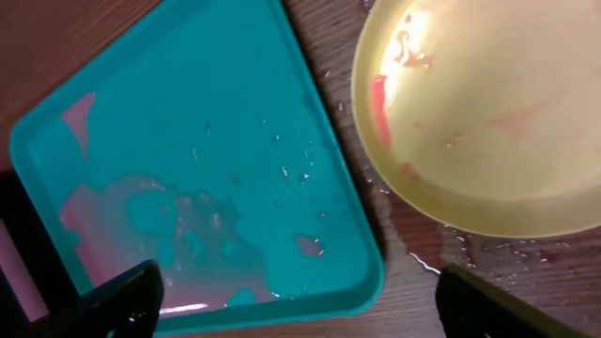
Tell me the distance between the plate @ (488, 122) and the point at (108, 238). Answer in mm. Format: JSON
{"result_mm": 418}
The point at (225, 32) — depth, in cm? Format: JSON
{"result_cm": 25.3}
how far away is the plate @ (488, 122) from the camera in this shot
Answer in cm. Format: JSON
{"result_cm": 19.5}
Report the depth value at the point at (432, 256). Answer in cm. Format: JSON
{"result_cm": 23.6}
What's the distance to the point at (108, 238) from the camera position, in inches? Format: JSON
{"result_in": 14.8}
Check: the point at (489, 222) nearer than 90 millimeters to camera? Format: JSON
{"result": false}
